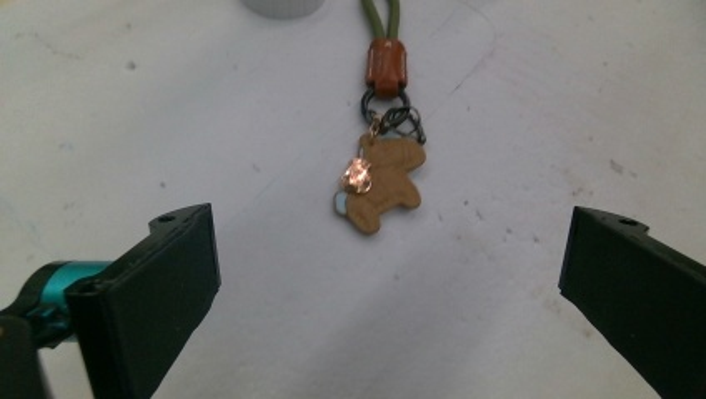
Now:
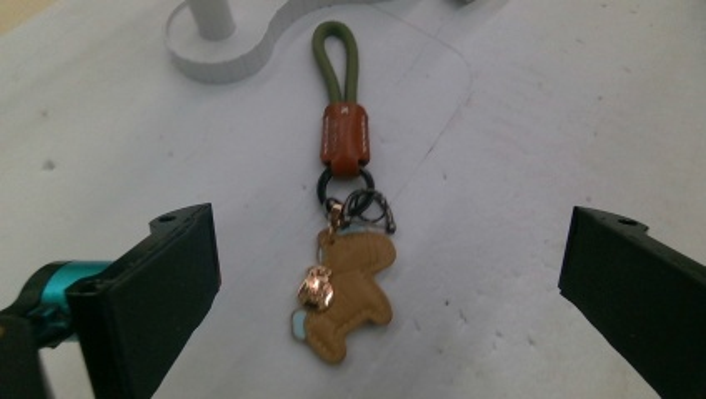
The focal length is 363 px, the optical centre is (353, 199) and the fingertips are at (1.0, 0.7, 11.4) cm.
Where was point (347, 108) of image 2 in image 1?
[390, 43]
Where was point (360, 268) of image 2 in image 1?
[395, 165]
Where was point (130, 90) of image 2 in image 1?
[202, 16]
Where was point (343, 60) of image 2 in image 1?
[387, 7]
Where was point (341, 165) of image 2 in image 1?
[383, 85]
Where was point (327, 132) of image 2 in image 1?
[372, 60]
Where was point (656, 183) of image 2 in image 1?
[650, 133]
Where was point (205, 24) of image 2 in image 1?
out of view
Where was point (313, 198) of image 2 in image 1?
[357, 112]
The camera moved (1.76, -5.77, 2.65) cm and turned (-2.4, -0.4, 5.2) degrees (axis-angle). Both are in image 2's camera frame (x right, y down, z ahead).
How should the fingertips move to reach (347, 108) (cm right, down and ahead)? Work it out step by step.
Same point in image 1: (390, 43)
Lens distortion: small
Corrected for the turn = (390, 43) rotated by (2.4, 0.4, -5.2) degrees = (378, 22)
Parallax in y = 22 - 108 = -86 px
Pixels from centre = 22 - 199 = -177 px
Depth = (focal length * move down - pixels from centre * move ahead) / parallax = (363 * (-5.77) - (-177) * 2.65) / (-86) = (-2094.51 - (-469.05)) / (-86) = -1625.46 / (-86) = 18.9 cm
Right of the camera = (x - centre x) * depth / focal length = (347 - 353) * 18.9 / 363 = -0.3 cm
Down from the camera = (y - centre y) * depth / focal length = (108 - 199) * 18.9 / 363 = -4.7 cm
Offset = (right, down, depth) - fingertips = (-0.3, -4.7, 18.9) - (1.0, 0.7, 11.4) = (-1.3, -5.4, 7.5) cm
Between the fingers? no
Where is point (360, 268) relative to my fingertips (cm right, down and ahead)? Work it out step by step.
Same point in image 1: (395, 165)
Lens distortion: small
Corrected for the turn = (395, 165) rotated by (2.4, 0.4, -5.2) degrees = (394, 146)
Parallax in y = 146 - 268 = -122 px
Pixels from centre = 146 - 199 = -53 px
Depth = (focal length * move down - pixels from centre * move ahead) / parallax = (363 * (-5.77) - (-53) * 2.65) / (-122) = (-2094.51 - (-140.45)) / (-122) = -1954.06 / (-122) = 16.0 cm
Right of the camera = (x - centre x) * depth / focal length = (360 - 353) * 16.0 / 363 = 0.3 cm
Down from the camera = (y - centre y) * depth / focal length = (268 - 199) * 16.0 / 363 = 3.0 cm
Offset = (right, down, depth) - fingertips = (0.3, 3.0, 16.0) - (1.0, 0.7, 11.4) = (-0.7, 2.3, 4.6) cm
Between the fingers? no
